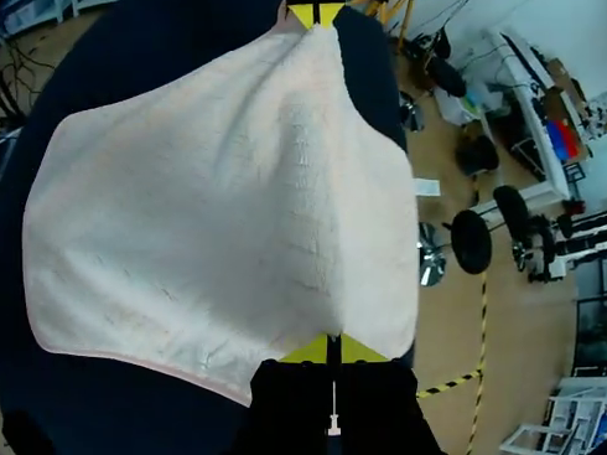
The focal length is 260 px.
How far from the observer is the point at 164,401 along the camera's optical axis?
8.39 inches

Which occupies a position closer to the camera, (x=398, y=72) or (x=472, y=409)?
(x=472, y=409)

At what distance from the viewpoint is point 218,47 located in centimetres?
34.5

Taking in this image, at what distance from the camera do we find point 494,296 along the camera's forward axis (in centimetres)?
146.3

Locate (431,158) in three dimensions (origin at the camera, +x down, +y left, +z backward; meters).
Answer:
(-0.471, -0.823, -1.521)

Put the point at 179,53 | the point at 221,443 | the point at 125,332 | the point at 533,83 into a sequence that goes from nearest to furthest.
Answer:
the point at 125,332
the point at 221,443
the point at 179,53
the point at 533,83

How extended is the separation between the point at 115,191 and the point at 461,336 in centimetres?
170.3

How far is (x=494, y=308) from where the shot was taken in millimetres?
1437

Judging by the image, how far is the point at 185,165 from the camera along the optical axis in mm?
182

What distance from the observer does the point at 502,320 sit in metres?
1.443

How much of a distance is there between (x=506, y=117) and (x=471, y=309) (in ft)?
7.017

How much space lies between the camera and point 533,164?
2.146 metres

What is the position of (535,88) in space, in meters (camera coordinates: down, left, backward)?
(-1.071, -1.602, -1.105)

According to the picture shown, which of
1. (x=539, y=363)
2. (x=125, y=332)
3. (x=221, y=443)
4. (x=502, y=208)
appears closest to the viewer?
(x=125, y=332)

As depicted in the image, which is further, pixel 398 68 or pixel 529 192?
pixel 398 68

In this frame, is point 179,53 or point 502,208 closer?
point 179,53

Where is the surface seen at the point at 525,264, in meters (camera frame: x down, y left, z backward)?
(0.307, -2.033, -1.741)

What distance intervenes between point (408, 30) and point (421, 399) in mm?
2694

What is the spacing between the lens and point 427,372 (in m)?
1.137

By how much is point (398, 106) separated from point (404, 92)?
146.4 centimetres

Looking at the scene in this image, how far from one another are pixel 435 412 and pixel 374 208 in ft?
4.828

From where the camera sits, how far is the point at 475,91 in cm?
173.5

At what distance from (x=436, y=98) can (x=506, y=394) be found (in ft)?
8.178
